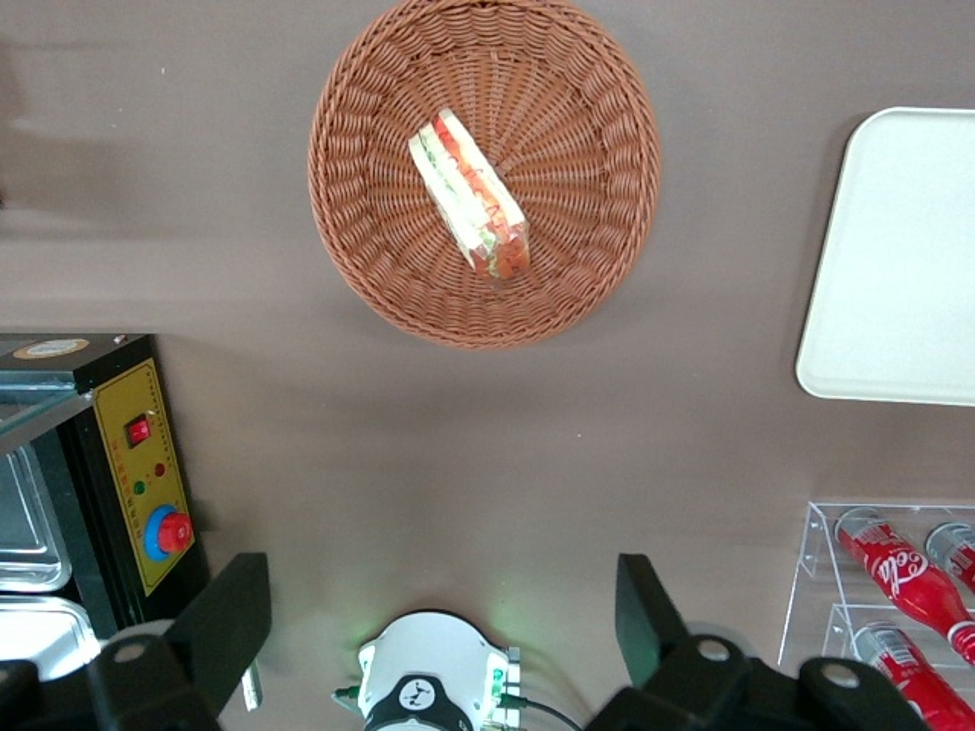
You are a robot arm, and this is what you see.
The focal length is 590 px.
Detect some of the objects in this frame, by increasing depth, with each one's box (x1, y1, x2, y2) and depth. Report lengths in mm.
1. wrapped sandwich: [408, 110, 530, 280], 430 mm
2. brown wicker basket: [309, 0, 660, 349], 509 mm
3. red soda bottle: [835, 507, 975, 664], 534 mm
4. black toaster oven: [0, 335, 209, 678], 556 mm
5. white tray: [797, 108, 975, 405], 561 mm
6. red soda bottle: [853, 621, 975, 731], 568 mm
7. clear acrylic bottle rack: [778, 503, 975, 705], 680 mm

